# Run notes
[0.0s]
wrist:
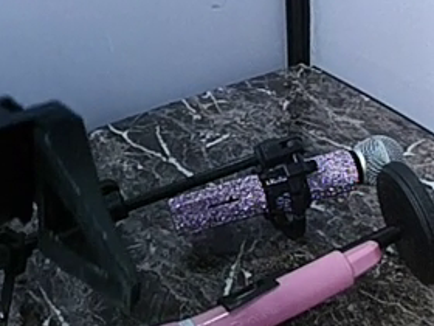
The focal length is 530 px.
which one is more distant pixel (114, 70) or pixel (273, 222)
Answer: Pixel (114, 70).
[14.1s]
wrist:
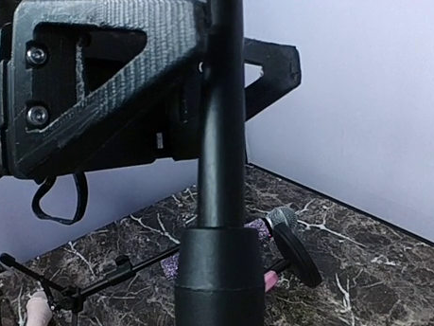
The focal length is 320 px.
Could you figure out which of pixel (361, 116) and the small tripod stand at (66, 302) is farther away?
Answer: Pixel (361, 116).
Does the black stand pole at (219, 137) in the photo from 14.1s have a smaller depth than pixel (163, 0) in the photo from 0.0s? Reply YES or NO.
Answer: YES.
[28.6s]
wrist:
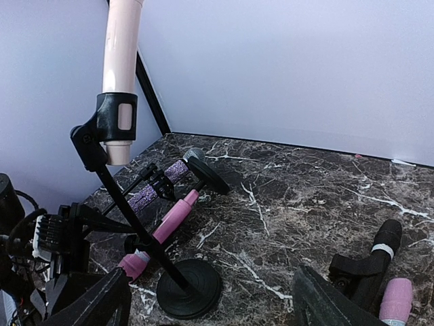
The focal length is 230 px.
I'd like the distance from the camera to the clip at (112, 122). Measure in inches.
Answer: Around 7.9 inches.
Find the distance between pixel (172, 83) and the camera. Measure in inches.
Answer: Around 30.7 inches.
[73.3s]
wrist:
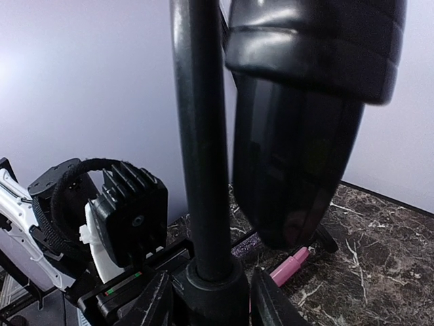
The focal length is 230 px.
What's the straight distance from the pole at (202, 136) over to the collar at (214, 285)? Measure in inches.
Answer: Around 1.9 inches.
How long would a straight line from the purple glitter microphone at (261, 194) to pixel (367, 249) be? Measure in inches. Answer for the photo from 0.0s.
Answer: Around 4.5 inches.
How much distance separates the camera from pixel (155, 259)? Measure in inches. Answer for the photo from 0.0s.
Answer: Around 19.9 inches.
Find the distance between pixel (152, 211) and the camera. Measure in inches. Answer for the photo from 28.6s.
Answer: Around 21.6 inches.
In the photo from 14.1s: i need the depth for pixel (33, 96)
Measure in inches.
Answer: Around 3.9 inches.
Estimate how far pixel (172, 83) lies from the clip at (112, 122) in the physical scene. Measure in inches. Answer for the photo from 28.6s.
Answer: Around 24.8 inches.
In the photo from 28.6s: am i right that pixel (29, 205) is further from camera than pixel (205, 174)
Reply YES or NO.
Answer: YES.
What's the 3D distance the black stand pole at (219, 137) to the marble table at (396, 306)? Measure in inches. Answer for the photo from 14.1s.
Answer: Around 18.1 inches.
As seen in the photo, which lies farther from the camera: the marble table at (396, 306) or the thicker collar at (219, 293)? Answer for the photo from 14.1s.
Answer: The marble table.
